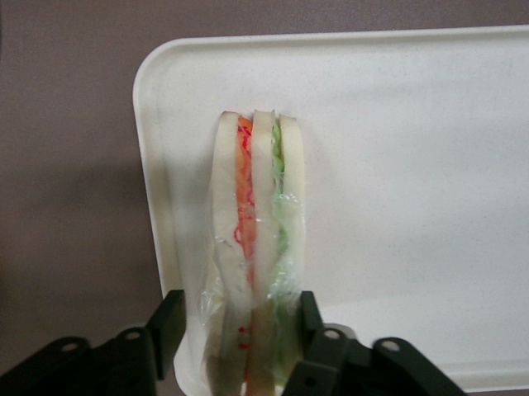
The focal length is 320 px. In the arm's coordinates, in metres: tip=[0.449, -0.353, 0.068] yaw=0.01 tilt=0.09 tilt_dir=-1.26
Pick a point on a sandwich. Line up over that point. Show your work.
Sandwich: at (256, 256)
Spot straight below the gripper: (243, 304)
Offset right in the picture ≈ 0.007 m
Offset up in the picture ≈ 0.033 m
Picture right, in the arm's axes = (cos(yaw), sin(yaw)) = (cos(0.01), sin(0.01)) = (1.000, 0.010)
Picture up, in the arm's axes = (-sin(yaw), cos(yaw)) = (-0.010, 1.000)
Move = offset right × picture right + offset up × picture up = 0.007 × (1.000, 0.010) + 0.033 × (-0.010, 1.000) = (0.007, 0.033) m
Target = tip + move = (0.449, -0.353) + (0.007, 0.033) = (0.456, -0.320) m
Length of the move = √(0.007² + 0.033²) = 0.034 m
Lined up before moving (within 0.02 m)? 0.034 ≥ 0.02, so no
